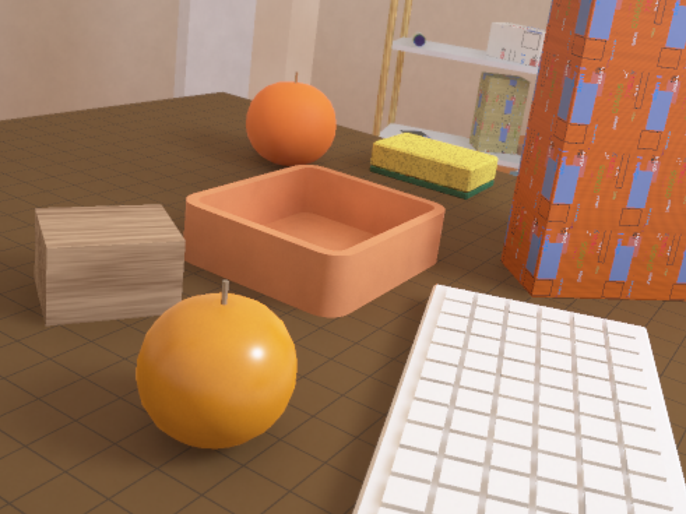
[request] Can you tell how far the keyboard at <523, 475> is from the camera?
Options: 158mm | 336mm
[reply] 336mm
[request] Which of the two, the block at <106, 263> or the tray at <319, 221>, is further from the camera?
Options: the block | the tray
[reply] the tray
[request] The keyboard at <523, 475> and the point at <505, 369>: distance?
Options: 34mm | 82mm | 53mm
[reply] 82mm
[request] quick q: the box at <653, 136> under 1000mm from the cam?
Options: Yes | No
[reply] Yes
